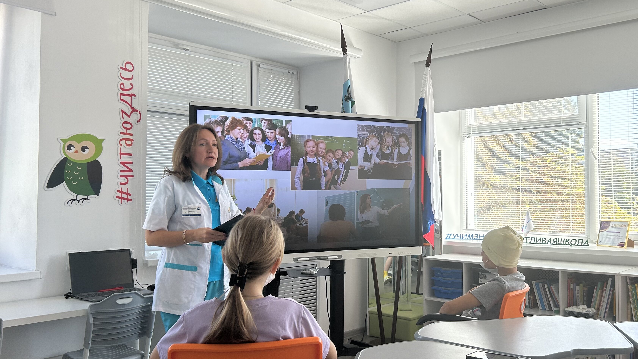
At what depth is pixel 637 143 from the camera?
3.99m

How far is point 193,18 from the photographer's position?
3.57 m

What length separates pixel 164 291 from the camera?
2435 millimetres

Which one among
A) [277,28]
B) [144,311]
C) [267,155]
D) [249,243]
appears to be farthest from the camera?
[277,28]

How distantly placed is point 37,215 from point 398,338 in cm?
310

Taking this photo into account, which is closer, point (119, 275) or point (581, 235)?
point (119, 275)

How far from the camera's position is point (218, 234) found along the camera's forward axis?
2.38m

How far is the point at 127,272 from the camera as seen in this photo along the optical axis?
3.13 m

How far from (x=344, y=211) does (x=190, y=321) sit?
2187 mm

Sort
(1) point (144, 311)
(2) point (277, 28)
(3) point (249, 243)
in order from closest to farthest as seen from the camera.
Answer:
(3) point (249, 243), (1) point (144, 311), (2) point (277, 28)

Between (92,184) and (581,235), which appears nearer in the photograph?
(92,184)

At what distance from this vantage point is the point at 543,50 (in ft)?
13.9

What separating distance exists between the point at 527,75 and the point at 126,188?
3304mm

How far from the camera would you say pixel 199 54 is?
4.20 metres

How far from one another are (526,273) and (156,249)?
289 cm

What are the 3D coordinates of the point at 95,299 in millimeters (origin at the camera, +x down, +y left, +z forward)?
(655, 1228, 2803)

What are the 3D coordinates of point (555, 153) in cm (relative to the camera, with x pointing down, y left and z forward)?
(-23, -208, 449)

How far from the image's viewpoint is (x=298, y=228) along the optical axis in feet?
11.2

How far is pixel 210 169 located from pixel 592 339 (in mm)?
1886

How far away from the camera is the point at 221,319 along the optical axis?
4.44ft

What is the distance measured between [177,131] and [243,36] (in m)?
0.91

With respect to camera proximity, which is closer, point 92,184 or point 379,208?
point 92,184

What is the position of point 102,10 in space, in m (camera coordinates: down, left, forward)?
(-1.04, 1.33, 3.13)
